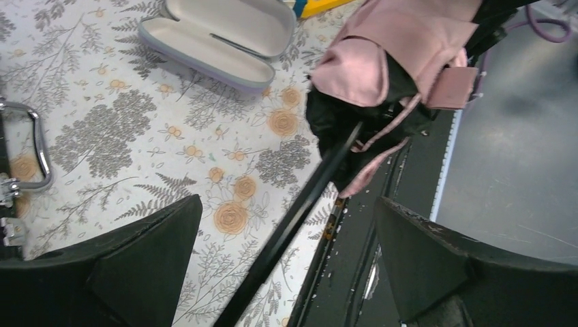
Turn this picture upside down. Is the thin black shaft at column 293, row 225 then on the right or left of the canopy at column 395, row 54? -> Right.
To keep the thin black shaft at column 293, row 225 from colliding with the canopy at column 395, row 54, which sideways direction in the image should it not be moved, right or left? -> Right.
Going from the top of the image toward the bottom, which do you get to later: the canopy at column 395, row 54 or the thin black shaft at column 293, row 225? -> The thin black shaft.
